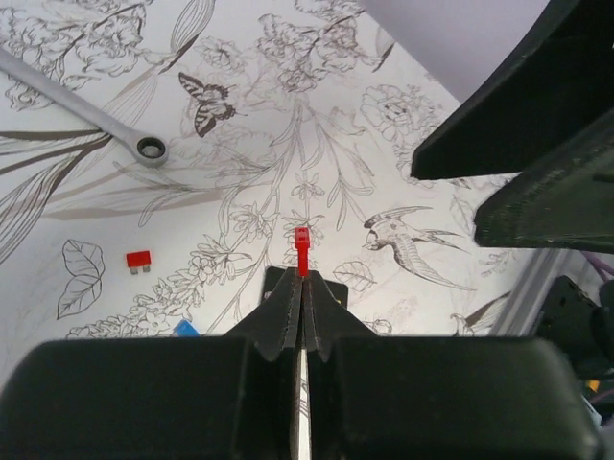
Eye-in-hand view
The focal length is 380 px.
[request] What distance separates the spot at pixel <276, 397> from the camera?
1: 5 centimeters
2: 4 centimeters
[reply] 1: 5 centimeters
[request] Which one's further back, the spot at pixel <552, 259> or the spot at pixel <578, 22>?
1: the spot at pixel <578, 22>
2: the spot at pixel <552, 259>
[reply] 2: the spot at pixel <552, 259>
[request] Of the two, the spot at pixel <305, 292> and the spot at pixel <266, 131>, which one is farther back?
1: the spot at pixel <266, 131>
2: the spot at pixel <305, 292>
[reply] 1: the spot at pixel <266, 131>
[request] Work out how far the spot at pixel <305, 292> is from the spot at pixel <266, 131>.
1: 19 centimeters
2: 35 centimeters
3: 63 centimeters
[reply] 2: 35 centimeters
[request] Is the spot at pixel <198, 151> less than 30 centimeters out from the lens?
1: No
2: Yes
[reply] 1: No
[request] Would you say the spot at pixel <260, 114> lies more than 30 centimeters from where the camera is?
1: No
2: Yes
[reply] 2: Yes
